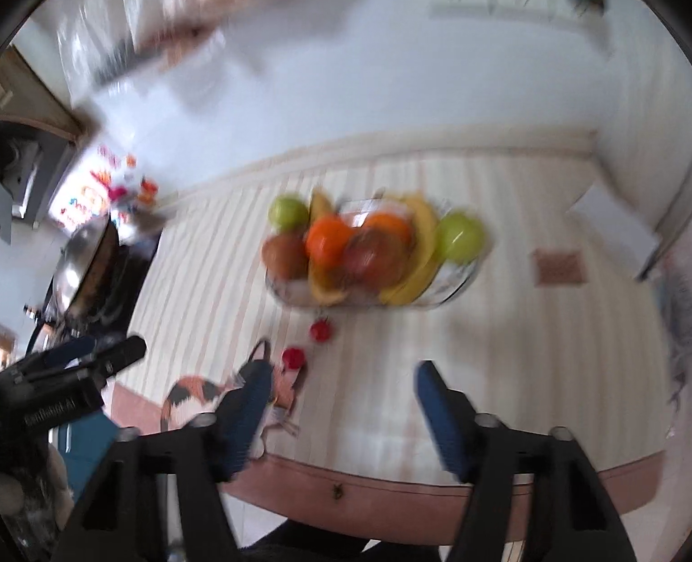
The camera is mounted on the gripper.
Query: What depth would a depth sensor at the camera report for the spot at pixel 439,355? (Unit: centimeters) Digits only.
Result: 28.7
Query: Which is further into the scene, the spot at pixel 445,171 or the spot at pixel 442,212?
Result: spot at pixel 445,171
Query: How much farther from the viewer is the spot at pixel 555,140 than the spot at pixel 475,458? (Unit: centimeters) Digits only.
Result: 27.6
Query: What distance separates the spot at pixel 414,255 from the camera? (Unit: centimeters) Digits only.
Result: 31.3
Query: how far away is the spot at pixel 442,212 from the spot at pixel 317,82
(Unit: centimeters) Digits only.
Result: 27.4
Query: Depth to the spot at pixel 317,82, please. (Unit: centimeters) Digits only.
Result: 35.1
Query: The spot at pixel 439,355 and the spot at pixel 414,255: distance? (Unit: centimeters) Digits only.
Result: 11.6
